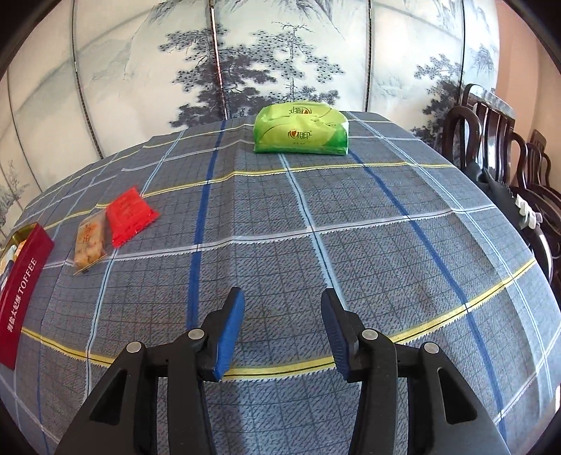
| the spot at pixel column 141, row 151–the soft green plastic tissue pack @ column 302, row 130 distance (centimeters) | 36.1 |
| depth of the soft green plastic tissue pack @ column 302, row 130 (centimeters) | 26.5 |
| the table @ column 316, row 245 distance to camera (centimeters) | 17.6 |
| depth at the spot at pixel column 168, row 210 (centimeters) | 22.2 |
| the spot at pixel column 324, row 137 depth from viewpoint (centimeters) | 26.6 |
| camera depth of the spot at pixel column 348, row 173 (centimeters) | 25.3 |
